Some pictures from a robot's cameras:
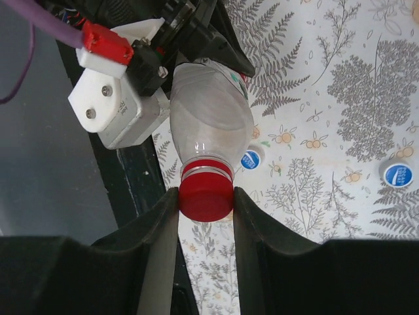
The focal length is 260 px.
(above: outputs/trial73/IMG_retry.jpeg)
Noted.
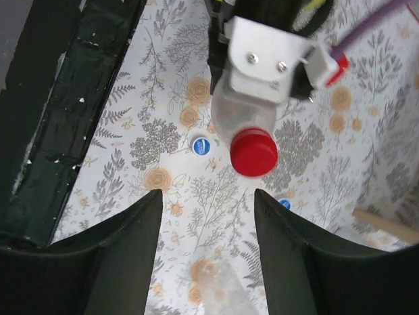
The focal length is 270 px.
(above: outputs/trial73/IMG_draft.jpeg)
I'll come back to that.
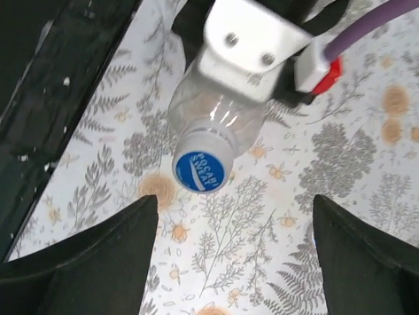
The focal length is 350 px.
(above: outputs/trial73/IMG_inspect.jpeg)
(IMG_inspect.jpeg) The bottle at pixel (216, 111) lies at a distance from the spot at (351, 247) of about 11.4 cm.
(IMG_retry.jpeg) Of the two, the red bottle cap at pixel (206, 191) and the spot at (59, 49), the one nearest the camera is the red bottle cap at pixel (206, 191).
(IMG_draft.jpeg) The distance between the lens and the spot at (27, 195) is 37.3 cm.
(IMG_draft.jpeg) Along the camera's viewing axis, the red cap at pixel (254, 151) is 17.7 cm out.
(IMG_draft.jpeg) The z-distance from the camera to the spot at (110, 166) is 38.6 cm.
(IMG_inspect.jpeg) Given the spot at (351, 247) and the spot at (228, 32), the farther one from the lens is the spot at (228, 32).
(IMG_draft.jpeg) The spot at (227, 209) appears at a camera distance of 42.9 cm.
